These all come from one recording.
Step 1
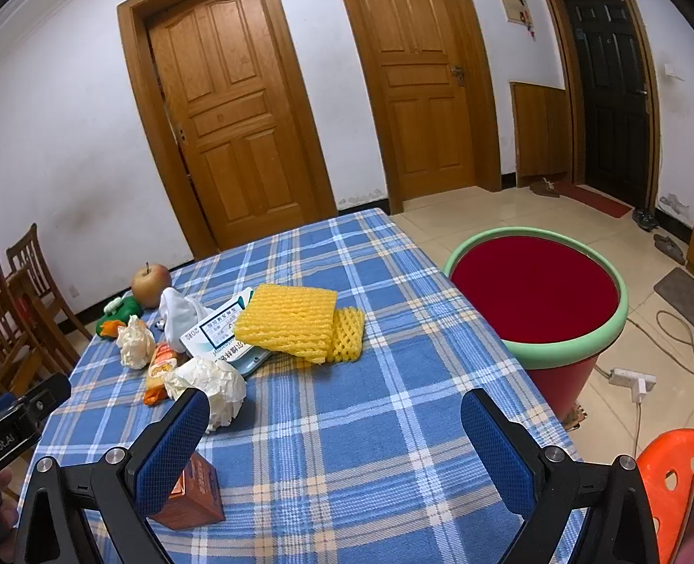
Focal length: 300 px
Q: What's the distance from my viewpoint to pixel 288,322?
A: approx. 0.236 m
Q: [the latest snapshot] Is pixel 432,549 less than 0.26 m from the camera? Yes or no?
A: yes
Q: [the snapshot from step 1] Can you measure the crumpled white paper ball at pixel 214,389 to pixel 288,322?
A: approx. 0.083 m
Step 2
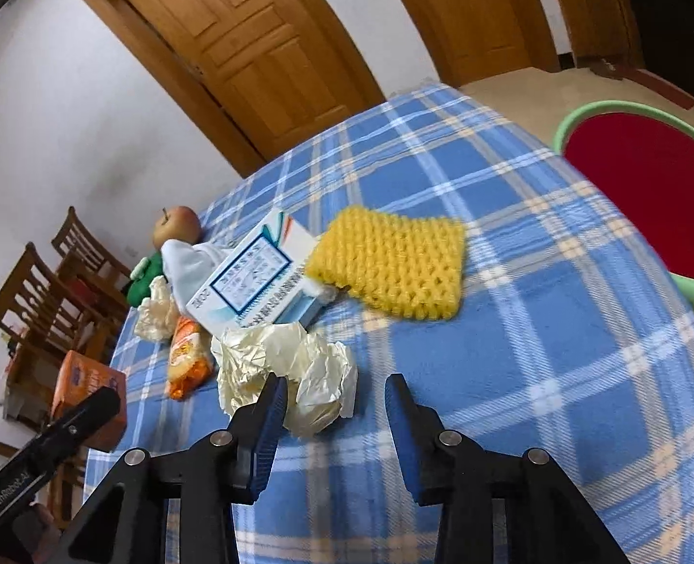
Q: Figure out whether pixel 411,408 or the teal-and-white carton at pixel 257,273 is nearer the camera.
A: pixel 411,408
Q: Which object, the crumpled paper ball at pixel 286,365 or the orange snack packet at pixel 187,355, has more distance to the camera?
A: the orange snack packet
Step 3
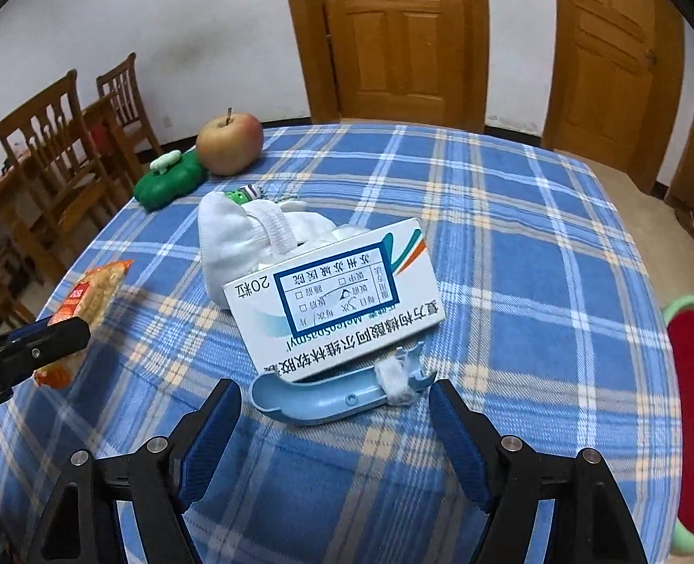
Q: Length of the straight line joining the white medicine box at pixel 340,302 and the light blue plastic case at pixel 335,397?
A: approx. 0.040 m
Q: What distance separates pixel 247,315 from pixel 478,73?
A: approx. 1.671 m
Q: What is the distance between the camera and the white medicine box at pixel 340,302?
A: approx. 0.122 m
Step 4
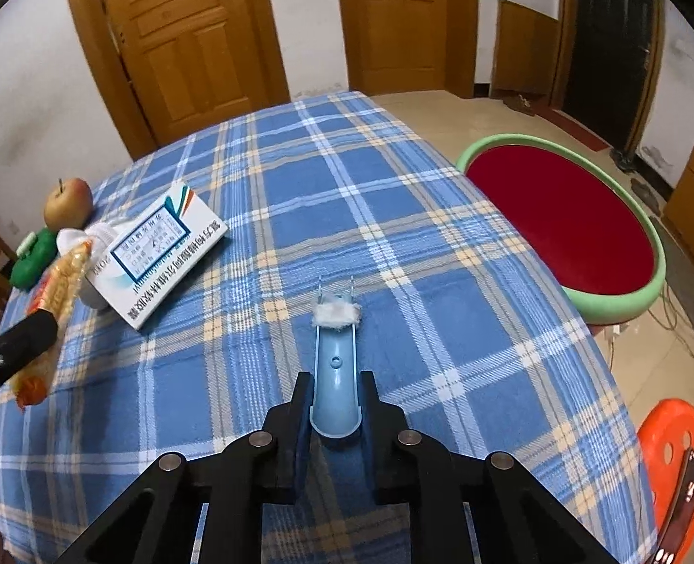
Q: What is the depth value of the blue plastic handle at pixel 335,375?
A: approx. 0.120 m
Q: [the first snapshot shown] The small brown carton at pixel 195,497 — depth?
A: approx. 0.119 m
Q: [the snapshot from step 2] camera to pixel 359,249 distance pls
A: approx. 0.159 m
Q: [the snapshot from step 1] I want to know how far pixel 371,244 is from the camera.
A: approx. 0.415 m
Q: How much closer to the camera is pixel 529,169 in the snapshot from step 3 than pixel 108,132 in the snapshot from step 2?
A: 1.001 m
